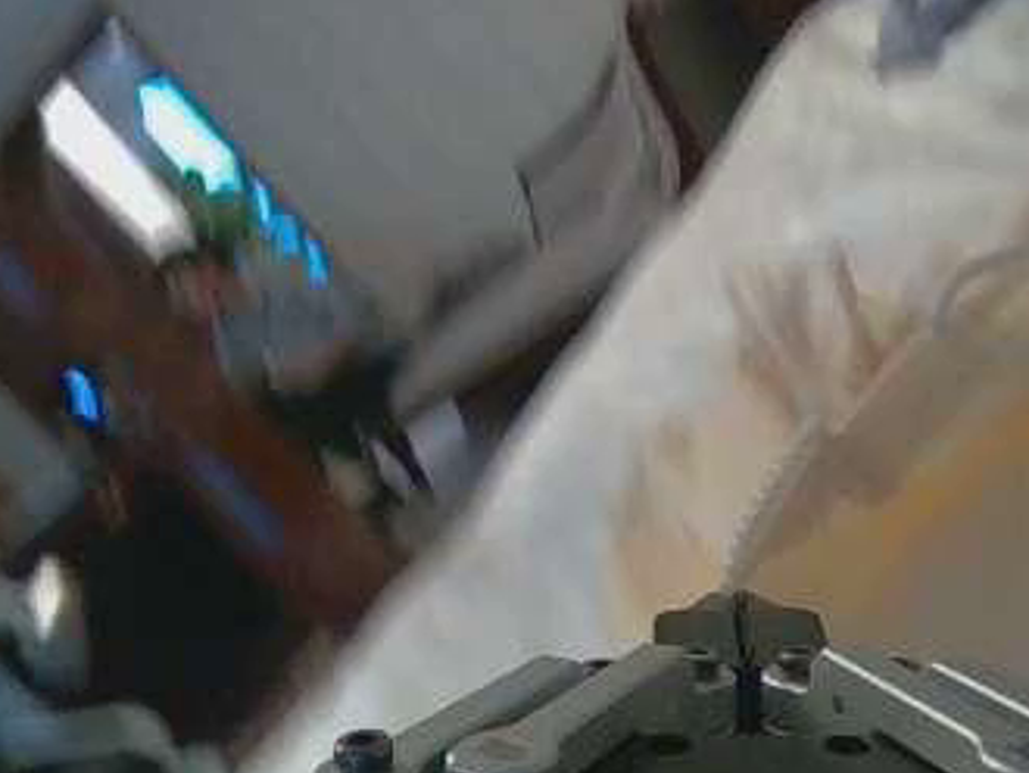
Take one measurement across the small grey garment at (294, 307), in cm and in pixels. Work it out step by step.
Actual size ≈ 37.9 cm
Opposite edges: (279, 257), (313, 367)
Apparent size = √((313 - 279)² + (367 - 257)²) = 115 px
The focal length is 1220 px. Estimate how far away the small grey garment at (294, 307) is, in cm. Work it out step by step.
Distance from the camera = focal length · actual size / apparent size = 1220 · 37.9 / 115 = 402.1 cm
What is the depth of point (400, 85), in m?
4.299
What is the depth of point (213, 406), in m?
0.990
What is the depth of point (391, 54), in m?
4.250
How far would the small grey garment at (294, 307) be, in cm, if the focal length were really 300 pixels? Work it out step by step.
Distance from the camera = focal length · actual size / apparent size = 300 · 37.9 / 115 = 98.9 cm
